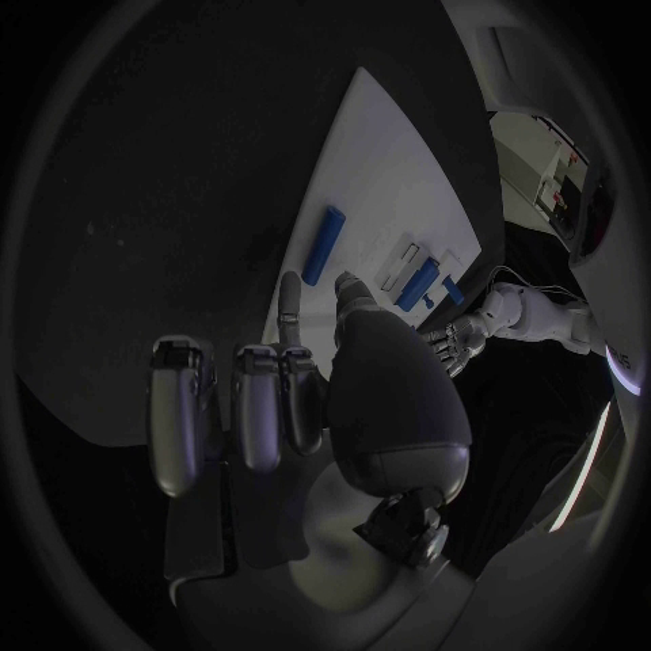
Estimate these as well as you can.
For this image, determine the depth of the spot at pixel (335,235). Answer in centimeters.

11.9 cm

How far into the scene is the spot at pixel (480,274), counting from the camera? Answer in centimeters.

41.0 cm

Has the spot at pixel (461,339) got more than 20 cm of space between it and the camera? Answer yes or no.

Yes

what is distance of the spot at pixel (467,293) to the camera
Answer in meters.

0.454 m

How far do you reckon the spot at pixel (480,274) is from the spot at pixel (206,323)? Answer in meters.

0.642 m

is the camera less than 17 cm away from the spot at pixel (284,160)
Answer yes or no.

Yes

